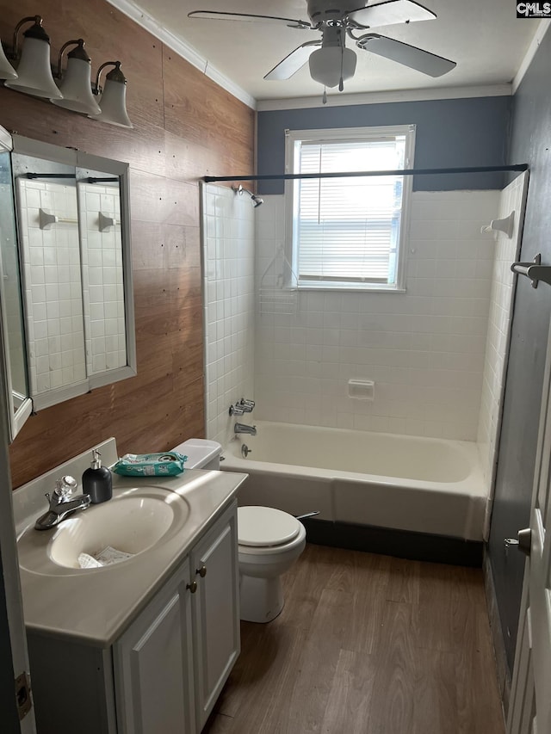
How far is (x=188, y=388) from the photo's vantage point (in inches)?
114

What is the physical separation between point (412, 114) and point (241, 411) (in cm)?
216

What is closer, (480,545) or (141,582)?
(141,582)

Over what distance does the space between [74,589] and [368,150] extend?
10.2ft

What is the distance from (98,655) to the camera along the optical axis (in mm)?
1232

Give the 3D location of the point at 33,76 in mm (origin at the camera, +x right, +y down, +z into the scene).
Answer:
(-695, -834, 1559)

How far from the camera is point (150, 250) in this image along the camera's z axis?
241 centimetres

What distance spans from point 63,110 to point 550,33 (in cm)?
182

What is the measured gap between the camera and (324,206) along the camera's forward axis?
12.0ft

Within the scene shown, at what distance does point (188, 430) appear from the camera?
2.92 m

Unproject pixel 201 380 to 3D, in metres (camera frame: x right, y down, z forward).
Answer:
(-0.42, 0.08, 3.04)

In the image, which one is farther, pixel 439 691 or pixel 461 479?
pixel 461 479

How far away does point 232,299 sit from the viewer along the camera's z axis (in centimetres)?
345

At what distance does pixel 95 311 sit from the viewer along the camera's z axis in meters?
2.00

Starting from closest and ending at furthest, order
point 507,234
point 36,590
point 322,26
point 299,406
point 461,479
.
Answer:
1. point 36,590
2. point 322,26
3. point 507,234
4. point 461,479
5. point 299,406

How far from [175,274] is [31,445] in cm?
118

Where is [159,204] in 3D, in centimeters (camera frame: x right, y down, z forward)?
(-53, -74, 248)

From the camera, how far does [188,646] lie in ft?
5.37

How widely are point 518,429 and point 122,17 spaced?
2259 mm

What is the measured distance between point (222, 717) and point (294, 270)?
8.80 feet

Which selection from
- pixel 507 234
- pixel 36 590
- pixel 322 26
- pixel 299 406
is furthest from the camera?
pixel 299 406

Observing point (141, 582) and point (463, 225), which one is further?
point (463, 225)

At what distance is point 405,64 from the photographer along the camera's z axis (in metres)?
2.14
